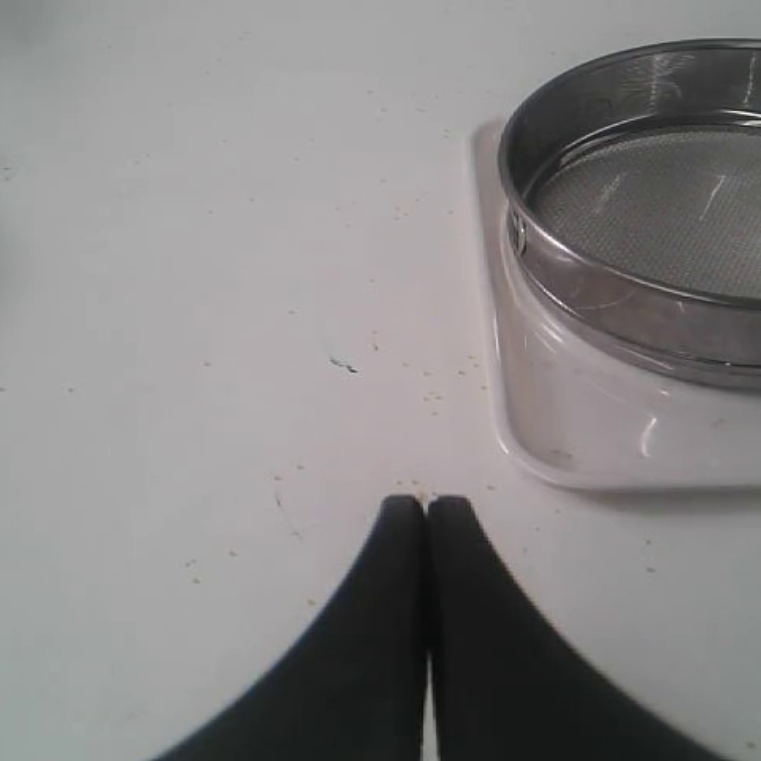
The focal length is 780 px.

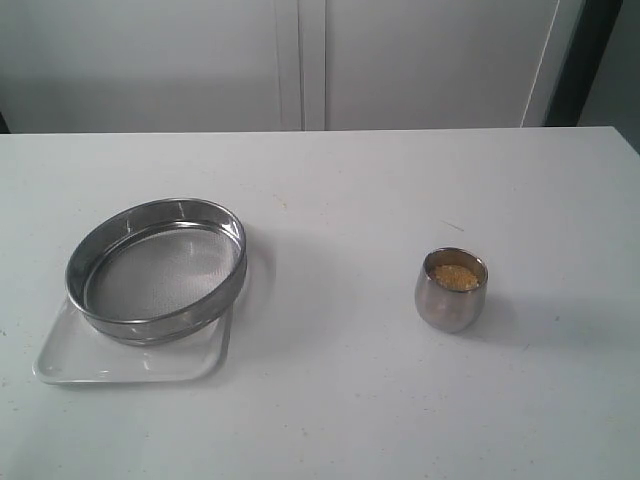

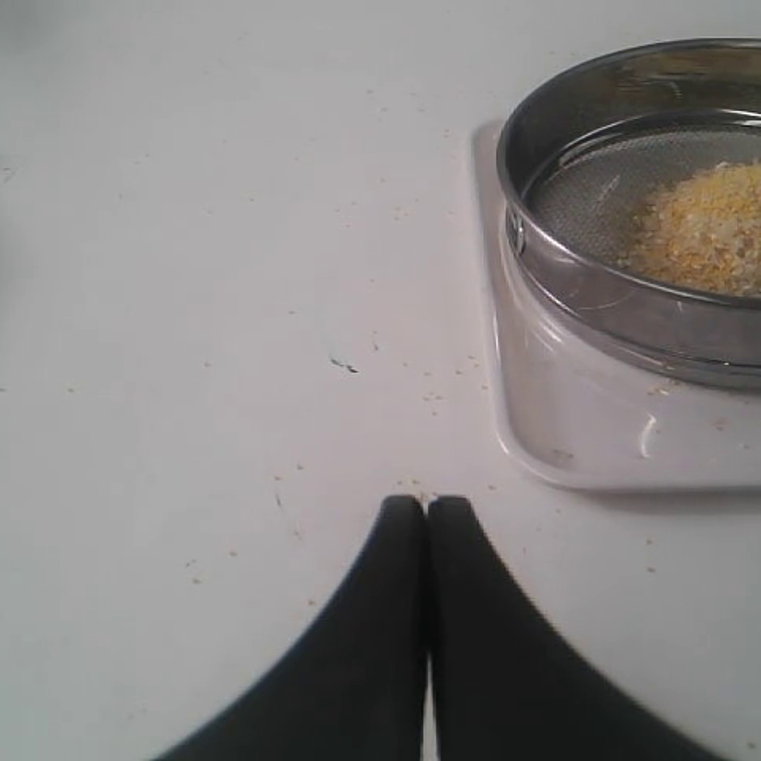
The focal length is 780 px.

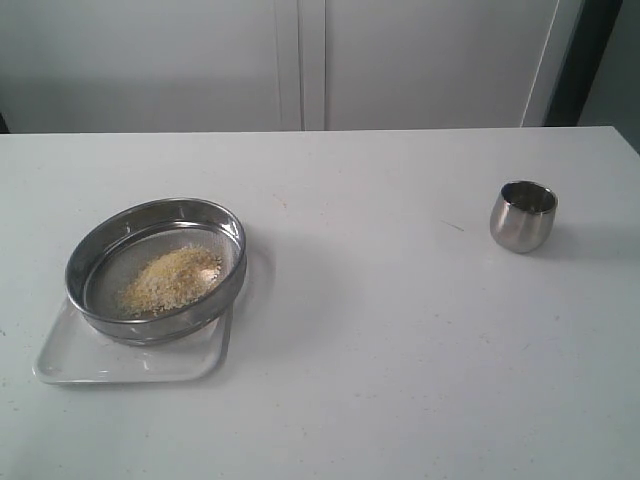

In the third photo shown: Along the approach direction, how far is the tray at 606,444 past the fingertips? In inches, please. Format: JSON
{"value_in": 6.2}
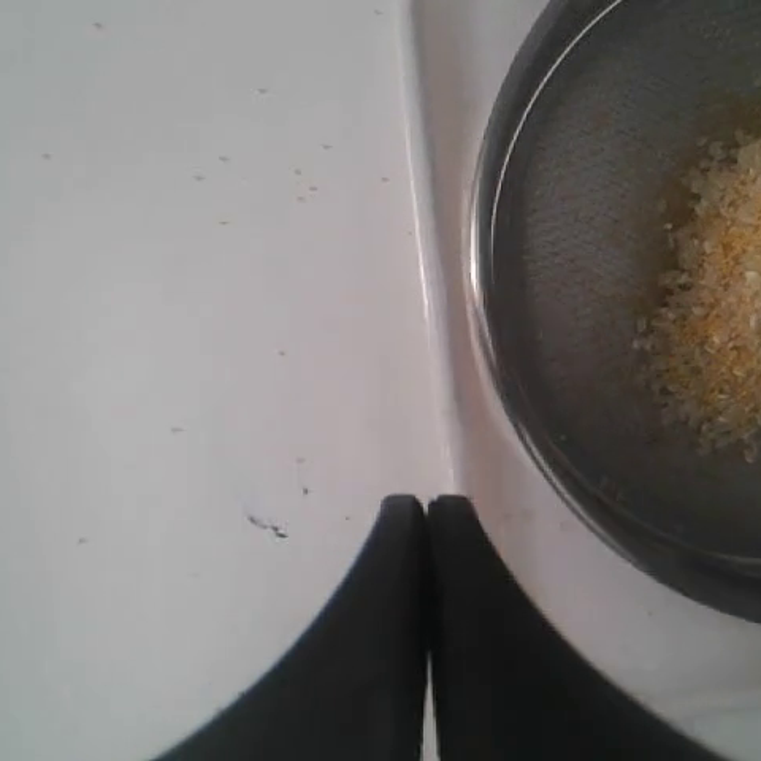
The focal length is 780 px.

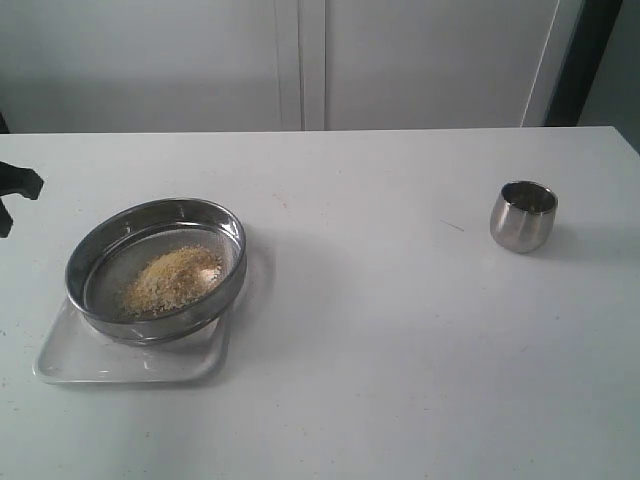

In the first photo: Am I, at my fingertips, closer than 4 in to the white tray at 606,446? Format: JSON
{"value": false}
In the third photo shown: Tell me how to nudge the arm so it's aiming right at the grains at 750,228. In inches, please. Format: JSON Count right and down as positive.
{"right_in": 5.6, "down_in": 0.0}
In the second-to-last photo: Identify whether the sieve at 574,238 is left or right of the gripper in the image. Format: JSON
{"value": "right"}
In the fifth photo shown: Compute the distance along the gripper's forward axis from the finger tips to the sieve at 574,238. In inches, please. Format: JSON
{"value_in": 5.9}
